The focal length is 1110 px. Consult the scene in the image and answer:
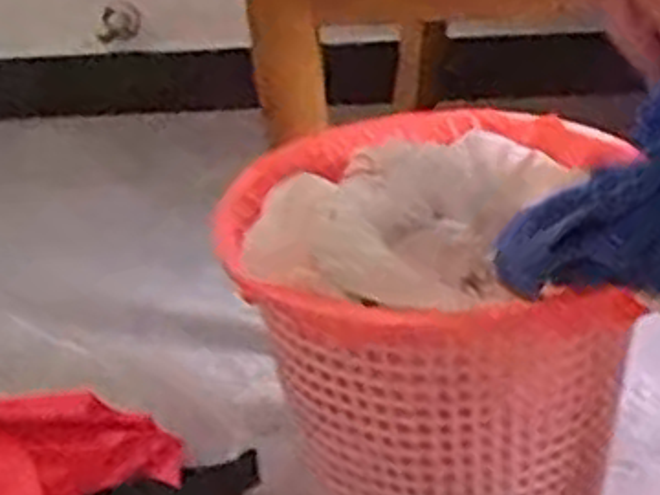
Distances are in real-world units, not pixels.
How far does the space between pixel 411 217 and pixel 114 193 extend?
72.7 centimetres

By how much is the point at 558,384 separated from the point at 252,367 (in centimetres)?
39.8

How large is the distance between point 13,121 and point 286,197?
91.6cm

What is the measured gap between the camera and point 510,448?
582 mm

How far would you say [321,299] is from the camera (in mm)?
541

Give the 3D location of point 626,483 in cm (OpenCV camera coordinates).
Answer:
(21.0, 16.6, 77.9)

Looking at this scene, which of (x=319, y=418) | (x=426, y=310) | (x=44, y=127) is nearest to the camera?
(x=426, y=310)

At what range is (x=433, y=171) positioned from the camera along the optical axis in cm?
65.9

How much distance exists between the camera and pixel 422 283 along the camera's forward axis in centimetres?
53.9

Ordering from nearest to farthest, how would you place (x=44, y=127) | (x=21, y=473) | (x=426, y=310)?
(x=426, y=310) → (x=21, y=473) → (x=44, y=127)

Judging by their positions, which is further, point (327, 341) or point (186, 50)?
point (186, 50)

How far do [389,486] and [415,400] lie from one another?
70mm

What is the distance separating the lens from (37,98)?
1422 millimetres

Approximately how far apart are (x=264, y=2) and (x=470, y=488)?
382mm

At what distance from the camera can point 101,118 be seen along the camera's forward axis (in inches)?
56.37

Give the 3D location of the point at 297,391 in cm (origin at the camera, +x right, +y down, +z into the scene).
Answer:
(-1.6, 7.7, 60.9)

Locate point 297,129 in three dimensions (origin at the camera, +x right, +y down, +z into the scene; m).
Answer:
(-0.024, -0.091, 0.855)

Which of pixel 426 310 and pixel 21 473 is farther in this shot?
pixel 21 473

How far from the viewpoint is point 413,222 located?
0.64 m

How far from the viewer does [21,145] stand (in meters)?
1.36

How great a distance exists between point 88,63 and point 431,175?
2.813ft

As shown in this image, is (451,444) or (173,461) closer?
(451,444)

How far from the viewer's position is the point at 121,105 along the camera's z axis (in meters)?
1.45
